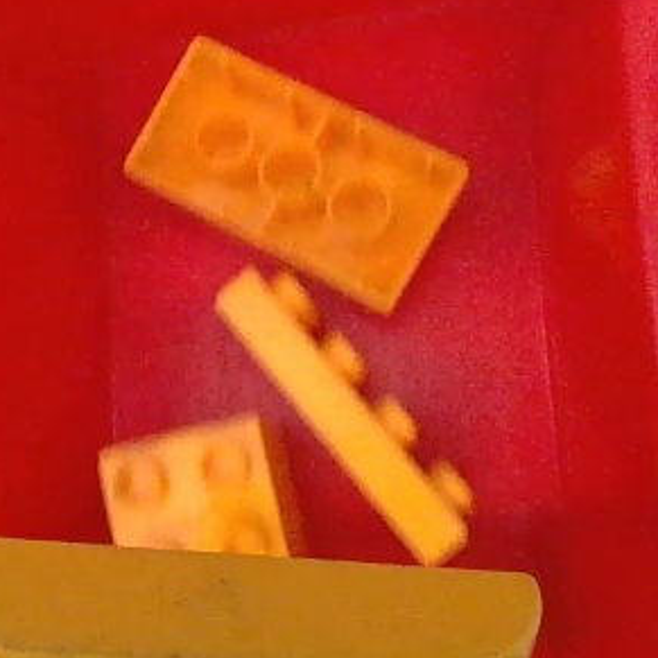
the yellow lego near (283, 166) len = 6.4 cm
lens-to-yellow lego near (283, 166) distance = 18.2 cm
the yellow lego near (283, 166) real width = 3.3 cm
